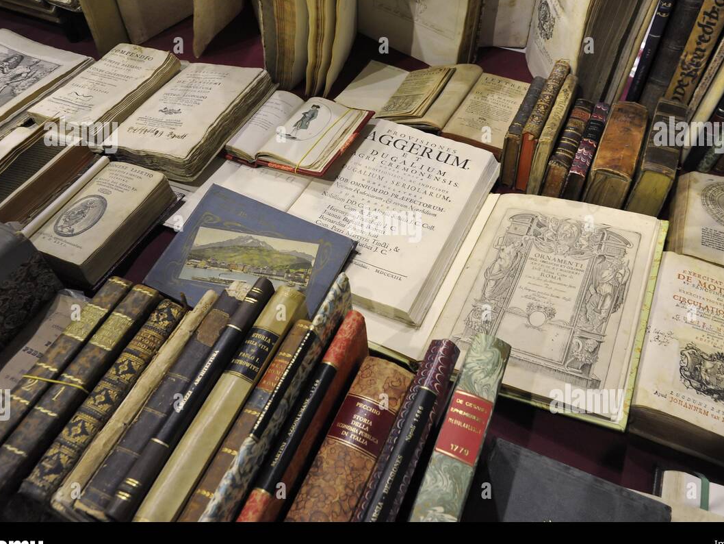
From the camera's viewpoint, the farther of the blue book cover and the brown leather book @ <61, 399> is the blue book cover.
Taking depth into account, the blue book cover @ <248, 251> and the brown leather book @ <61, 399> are 8 in apart.
